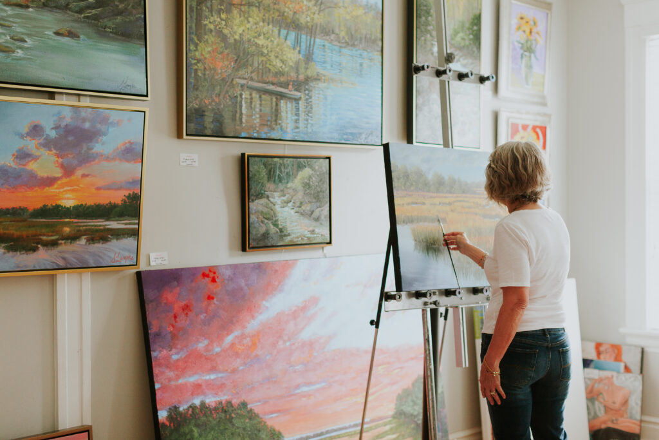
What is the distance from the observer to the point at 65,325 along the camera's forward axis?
1.98 m

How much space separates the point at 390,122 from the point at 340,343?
1.14 m

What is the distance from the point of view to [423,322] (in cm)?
219

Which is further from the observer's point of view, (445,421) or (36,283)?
(445,421)

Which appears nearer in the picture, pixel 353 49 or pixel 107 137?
pixel 107 137

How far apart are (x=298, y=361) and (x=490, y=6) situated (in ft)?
7.54

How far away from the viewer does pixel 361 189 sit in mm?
2746

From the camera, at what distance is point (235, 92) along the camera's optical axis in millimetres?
2283

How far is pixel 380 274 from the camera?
109 inches

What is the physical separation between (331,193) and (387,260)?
0.56 meters

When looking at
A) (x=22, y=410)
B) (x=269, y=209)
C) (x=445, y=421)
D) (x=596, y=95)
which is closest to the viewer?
(x=22, y=410)

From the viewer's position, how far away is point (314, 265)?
2535mm

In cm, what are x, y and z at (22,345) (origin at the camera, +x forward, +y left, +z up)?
(192, 108, -44)

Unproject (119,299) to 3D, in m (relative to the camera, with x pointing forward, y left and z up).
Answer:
(2.09, 0.80, -0.30)

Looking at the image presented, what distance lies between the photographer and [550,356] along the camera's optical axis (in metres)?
1.76

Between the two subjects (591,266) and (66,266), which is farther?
(591,266)

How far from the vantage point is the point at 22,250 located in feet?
6.12

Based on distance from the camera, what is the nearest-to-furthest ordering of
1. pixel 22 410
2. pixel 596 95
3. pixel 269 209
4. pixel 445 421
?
1. pixel 22 410
2. pixel 269 209
3. pixel 445 421
4. pixel 596 95

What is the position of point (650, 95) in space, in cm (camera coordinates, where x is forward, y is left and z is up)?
(325, -191, 74)

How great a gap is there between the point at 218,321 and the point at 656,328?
2.59m

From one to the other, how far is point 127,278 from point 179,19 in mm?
1035

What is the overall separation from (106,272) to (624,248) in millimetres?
2944

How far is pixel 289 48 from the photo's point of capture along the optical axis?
2.43m
